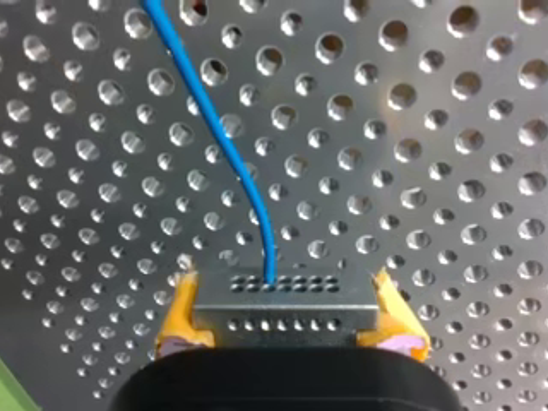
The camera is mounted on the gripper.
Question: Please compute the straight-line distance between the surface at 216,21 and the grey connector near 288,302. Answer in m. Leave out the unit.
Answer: 0.099

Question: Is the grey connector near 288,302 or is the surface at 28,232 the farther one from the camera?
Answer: surface at 28,232

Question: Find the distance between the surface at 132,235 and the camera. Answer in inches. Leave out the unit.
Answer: 8.9

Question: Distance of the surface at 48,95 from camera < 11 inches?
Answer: yes

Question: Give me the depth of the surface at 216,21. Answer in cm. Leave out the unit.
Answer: 16.7

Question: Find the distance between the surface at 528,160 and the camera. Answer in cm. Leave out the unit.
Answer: 17.7

